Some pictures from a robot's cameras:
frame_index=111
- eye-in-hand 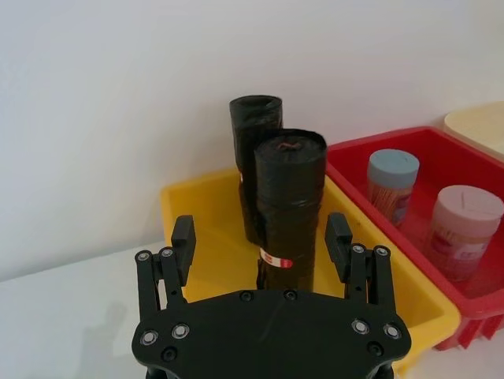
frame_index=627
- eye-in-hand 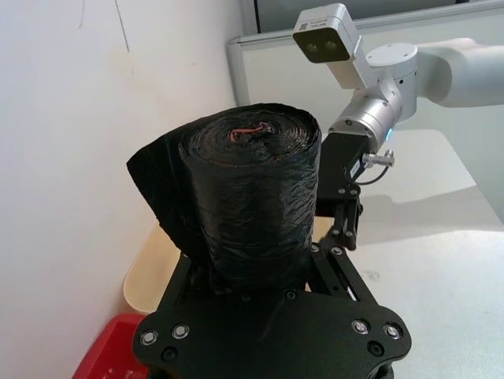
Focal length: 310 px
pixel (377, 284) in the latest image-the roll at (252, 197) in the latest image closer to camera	the roll at (252, 197) in the latest image
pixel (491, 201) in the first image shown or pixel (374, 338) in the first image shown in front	pixel (374, 338) in the first image shown
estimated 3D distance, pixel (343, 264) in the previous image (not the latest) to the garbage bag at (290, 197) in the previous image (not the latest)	6.4 cm
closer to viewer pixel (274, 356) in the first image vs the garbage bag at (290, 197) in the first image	pixel (274, 356) in the first image
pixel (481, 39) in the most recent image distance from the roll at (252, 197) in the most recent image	101.9 cm
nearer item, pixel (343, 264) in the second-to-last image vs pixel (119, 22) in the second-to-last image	pixel (343, 264) in the second-to-last image
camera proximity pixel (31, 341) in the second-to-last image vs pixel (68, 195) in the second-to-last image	pixel (31, 341) in the second-to-last image
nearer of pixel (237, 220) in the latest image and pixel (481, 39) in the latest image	pixel (237, 220) in the latest image
